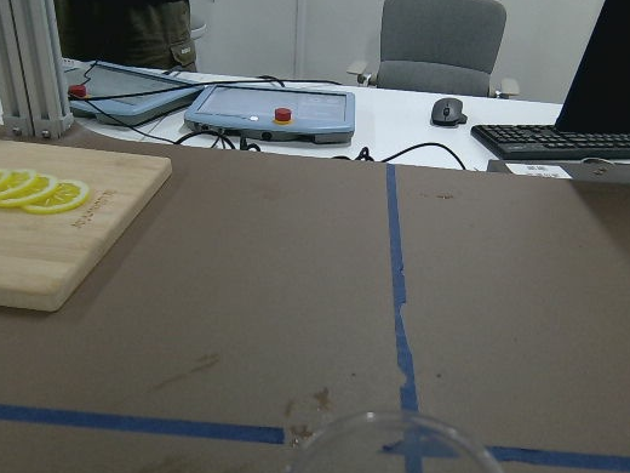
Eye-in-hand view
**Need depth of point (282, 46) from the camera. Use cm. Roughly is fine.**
Close to 247 centimetres.

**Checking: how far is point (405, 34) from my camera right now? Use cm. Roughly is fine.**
201 centimetres from the camera.

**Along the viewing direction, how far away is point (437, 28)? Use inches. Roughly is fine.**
The camera is 78 inches from point (437, 28).

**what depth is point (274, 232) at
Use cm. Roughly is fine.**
Approximately 50 centimetres.

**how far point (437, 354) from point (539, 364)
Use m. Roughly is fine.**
Roughly 0.07 metres in a straight line.

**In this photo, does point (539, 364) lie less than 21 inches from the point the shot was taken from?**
Yes

